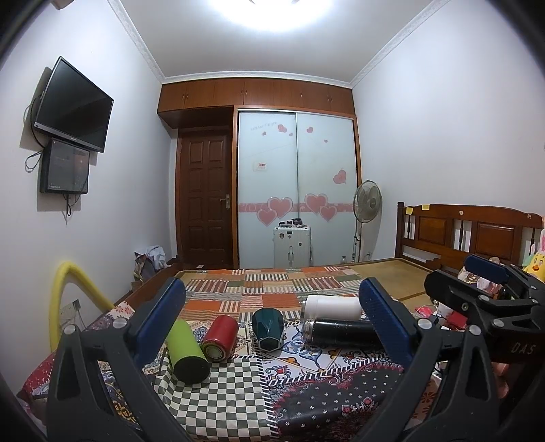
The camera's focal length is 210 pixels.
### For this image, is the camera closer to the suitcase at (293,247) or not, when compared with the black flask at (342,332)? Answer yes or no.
no

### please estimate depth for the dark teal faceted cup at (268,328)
38.2 centimeters

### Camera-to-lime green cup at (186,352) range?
27.4 centimeters

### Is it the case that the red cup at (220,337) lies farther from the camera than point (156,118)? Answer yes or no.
no

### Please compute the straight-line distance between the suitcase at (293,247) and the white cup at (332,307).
159.3 centimeters

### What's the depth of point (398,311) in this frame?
7.6 centimeters

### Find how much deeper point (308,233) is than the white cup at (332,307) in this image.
158.3 centimeters

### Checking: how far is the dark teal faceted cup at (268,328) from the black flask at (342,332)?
15.0 centimeters

